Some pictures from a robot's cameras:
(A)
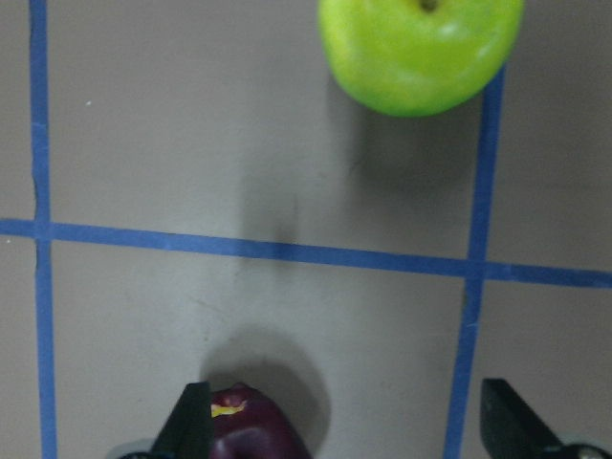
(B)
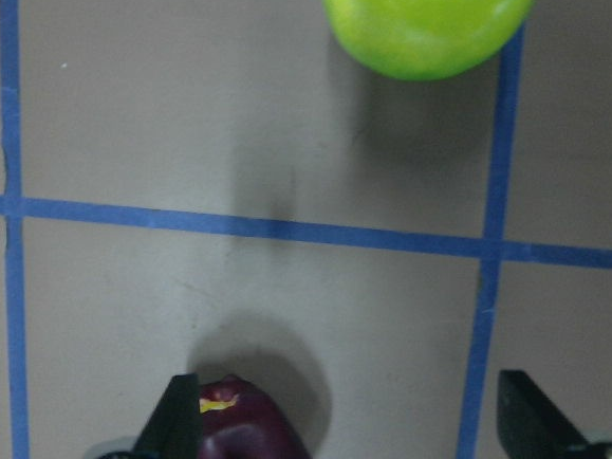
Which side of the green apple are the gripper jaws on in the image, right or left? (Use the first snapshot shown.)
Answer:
left
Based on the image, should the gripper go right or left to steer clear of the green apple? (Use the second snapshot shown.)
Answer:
left
